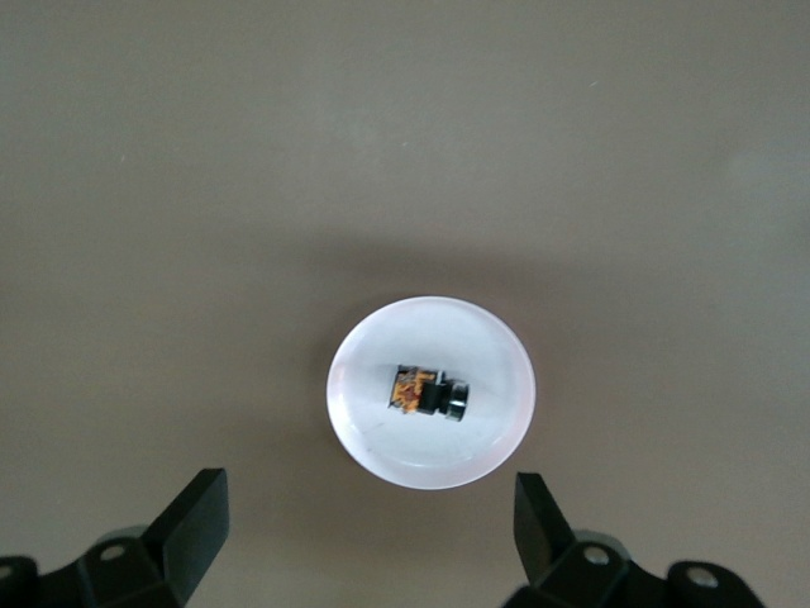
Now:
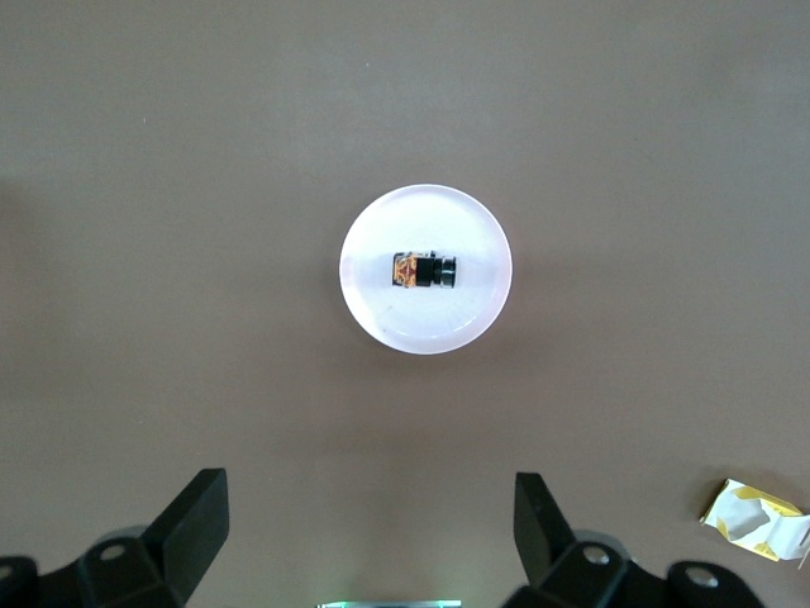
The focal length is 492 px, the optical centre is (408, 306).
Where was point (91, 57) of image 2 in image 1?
[70, 76]
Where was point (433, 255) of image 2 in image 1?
[443, 379]
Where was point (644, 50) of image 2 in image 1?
[732, 185]
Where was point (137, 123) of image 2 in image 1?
[113, 163]
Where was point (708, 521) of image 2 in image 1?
out of view
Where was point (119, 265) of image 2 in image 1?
[65, 322]
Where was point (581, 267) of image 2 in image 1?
[612, 416]
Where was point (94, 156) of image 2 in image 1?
[54, 191]
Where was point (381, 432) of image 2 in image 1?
[346, 559]
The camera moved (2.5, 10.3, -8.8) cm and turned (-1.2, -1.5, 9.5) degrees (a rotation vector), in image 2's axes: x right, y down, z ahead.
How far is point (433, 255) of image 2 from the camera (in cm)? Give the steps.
In image 1: (443, 379)
Lens distortion: small
With the camera's turn undone = (443, 379) rotated by (1.2, 1.5, -9.5) degrees = (467, 361)
Shift in y = 361 − 255 = 106 px
Pixels from centre = 361 − 306 = 55 px
Depth = (focal length × move down − pixels from centre × move ahead) / shift = (492 × 10.3 − 55 × (-8.8)) / 106 = (5067.6 − (-484)) / 106 = 5551.6 / 106 = 52.4 cm
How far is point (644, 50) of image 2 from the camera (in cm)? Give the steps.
In image 1: (732, 185)
Lens distortion: small
With the camera's turn undone = (732, 185) rotated by (1.2, 1.5, -9.5) degrees = (727, 118)
Shift in x = 727 − 644 = 83 px
Pixels from centre = 727 − 408 = 319 px
Depth = (focal length × move right − pixels from centre × move ahead) / shift = (492 × 2.5 − 319 × (-8.8)) / 83 = (1230 − (-2807.2)) / 83 = 4037.2 / 83 = 48.6 cm
